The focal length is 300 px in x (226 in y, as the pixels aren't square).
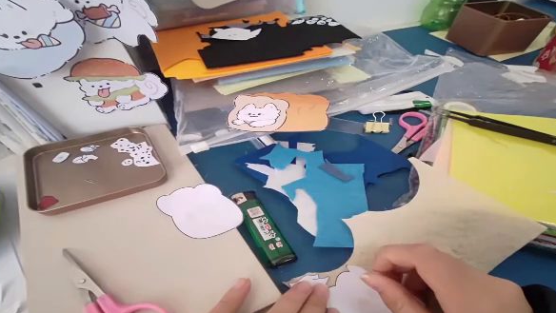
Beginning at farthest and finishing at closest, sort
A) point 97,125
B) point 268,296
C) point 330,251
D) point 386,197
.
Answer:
point 97,125 → point 386,197 → point 330,251 → point 268,296

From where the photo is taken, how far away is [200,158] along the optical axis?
11.68 inches

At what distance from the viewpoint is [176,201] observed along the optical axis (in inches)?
8.93

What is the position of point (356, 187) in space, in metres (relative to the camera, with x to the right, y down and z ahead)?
(0.068, 0.035, 0.253)

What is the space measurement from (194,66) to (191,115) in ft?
0.180

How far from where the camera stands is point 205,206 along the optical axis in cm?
22.5

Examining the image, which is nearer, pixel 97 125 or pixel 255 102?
pixel 255 102

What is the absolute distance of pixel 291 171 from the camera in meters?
0.261

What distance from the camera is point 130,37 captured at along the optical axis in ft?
0.808

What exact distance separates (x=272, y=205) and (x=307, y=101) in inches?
4.70

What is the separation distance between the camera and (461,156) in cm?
24.3

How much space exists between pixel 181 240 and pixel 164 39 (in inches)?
10.82

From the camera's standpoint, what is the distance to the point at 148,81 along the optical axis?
11.00 inches

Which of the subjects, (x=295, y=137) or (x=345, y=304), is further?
(x=295, y=137)

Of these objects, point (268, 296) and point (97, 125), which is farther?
point (97, 125)

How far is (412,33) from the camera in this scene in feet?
1.831

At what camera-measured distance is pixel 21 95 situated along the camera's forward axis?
10.19 inches

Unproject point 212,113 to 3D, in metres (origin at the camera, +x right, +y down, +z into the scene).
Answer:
(-0.061, -0.052, 0.302)

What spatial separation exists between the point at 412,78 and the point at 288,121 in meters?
0.135

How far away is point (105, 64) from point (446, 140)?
29.1 centimetres

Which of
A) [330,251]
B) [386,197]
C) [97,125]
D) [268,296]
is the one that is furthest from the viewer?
[97,125]

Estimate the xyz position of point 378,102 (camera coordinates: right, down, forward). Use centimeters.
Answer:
(11.6, -8.1, 35.7)

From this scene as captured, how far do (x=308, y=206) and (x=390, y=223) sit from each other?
0.208 ft
